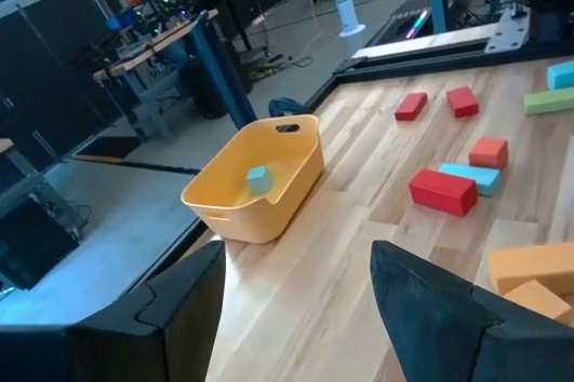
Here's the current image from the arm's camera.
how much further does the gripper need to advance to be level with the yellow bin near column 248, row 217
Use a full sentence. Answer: The along-axis distance from the fingertips to the yellow bin works out to 11.3 inches.
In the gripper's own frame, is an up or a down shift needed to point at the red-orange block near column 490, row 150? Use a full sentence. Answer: To aim directly at the red-orange block near column 490, row 150, the end effector must shift, in its own frame, down.
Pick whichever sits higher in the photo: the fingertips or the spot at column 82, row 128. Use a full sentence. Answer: In the photo, the spot at column 82, row 128 appears higher than the fingertips.
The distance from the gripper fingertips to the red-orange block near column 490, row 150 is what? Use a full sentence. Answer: The gap from the gripper tips to the red-orange block near column 490, row 150 is around 14.2 inches.
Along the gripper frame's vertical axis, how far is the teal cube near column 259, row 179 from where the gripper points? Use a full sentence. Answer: The up/down offset of the teal cube near column 259, row 179 from the tool axis, in gripper coordinates, is 4.0 inches down.
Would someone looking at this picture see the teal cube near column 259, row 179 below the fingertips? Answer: No.
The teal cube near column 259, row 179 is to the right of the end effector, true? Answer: No.
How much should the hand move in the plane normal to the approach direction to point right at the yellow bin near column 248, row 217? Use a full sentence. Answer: The in-plane displacement from the gripper axis to the yellow bin near column 248, row 217 amounts to 1.5 inches to the left and 4.3 inches down.
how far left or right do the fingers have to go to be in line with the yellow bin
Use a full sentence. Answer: The side offset from the fingertips to the yellow bin works out to 1.5 inches to the left.
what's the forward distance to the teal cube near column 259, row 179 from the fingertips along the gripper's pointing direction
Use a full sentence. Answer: The forward offset of the teal cube near column 259, row 179 from the gripper's fingertips along the gripper's pointing direction is 16.4 inches.
